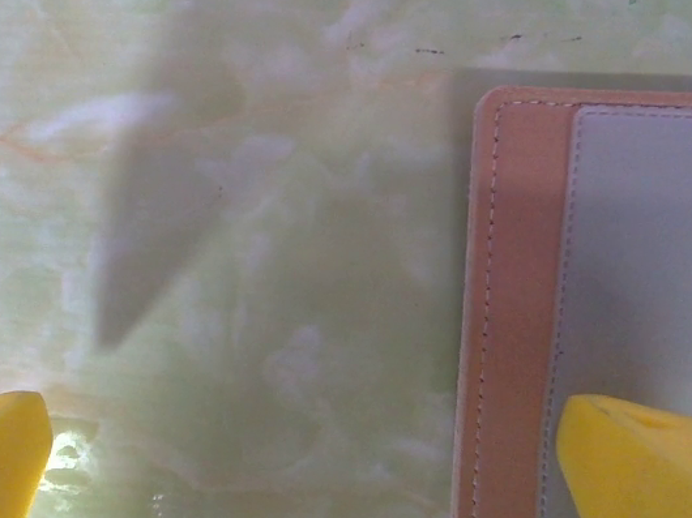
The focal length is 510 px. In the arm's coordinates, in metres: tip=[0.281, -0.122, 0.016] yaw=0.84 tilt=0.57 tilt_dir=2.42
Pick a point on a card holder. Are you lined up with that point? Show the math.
Card holder: at (590, 279)
Going straight down, the gripper lands at: (302, 382)
Offset right in the picture ≈ 0.056 m
Offset up in the picture ≈ 0.020 m
Picture right, in the arm's axes = (cos(yaw), sin(yaw)) = (cos(0.84), sin(0.84)) = (0.667, 0.745)
Picture up, in the arm's axes = (-sin(yaw), cos(yaw)) = (-0.745, 0.667)
Move = offset right × picture right + offset up × picture up = 0.056 × (0.667, 0.745) + 0.020 × (-0.745, 0.667) = (0.022, 0.055) m
Goal = tip + move = (0.281, -0.122) + (0.022, 0.055) = (0.303, -0.067) m
Distance to move = √(0.022² + 0.055²) = 0.059 m
Lined up (within 0.02 m)? 0.059 ≥ 0.02, so no
